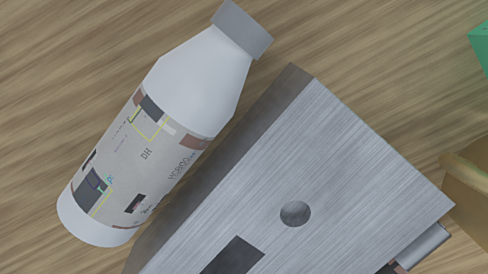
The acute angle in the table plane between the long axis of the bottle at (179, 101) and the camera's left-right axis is 50°.
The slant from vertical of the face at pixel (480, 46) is 0°.
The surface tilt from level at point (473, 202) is 88°.
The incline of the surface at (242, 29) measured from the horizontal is 2°.
